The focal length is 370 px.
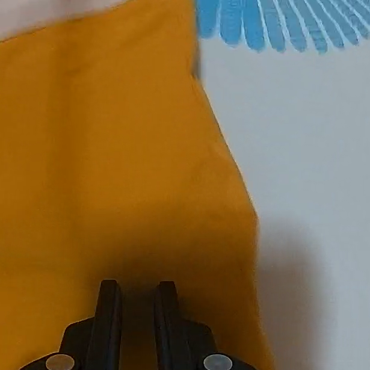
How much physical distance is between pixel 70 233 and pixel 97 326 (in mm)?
50

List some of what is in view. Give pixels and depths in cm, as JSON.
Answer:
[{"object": "mustard panel", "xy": [71, 160], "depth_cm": 14.3}]

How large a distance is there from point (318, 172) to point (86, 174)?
0.12m

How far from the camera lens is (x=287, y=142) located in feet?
0.63

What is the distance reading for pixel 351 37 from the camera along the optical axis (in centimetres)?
22.5

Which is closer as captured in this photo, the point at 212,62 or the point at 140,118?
the point at 140,118

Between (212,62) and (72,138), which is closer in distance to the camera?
(72,138)

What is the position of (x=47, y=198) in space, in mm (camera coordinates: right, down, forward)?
(-53, 5, 135)

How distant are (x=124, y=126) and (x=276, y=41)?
4.59 inches

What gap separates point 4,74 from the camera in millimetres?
149

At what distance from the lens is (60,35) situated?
15.8 centimetres

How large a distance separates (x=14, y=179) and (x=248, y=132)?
0.12 metres

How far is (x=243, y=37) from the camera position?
0.673 ft

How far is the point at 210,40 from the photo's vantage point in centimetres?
20.0

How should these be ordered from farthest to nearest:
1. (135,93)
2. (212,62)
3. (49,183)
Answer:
1. (212,62)
2. (135,93)
3. (49,183)

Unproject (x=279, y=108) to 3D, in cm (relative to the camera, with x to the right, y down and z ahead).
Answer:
(5.3, -4.2, 19.8)

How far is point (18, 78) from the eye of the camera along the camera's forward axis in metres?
0.15

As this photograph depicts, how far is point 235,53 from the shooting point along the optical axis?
0.20 m
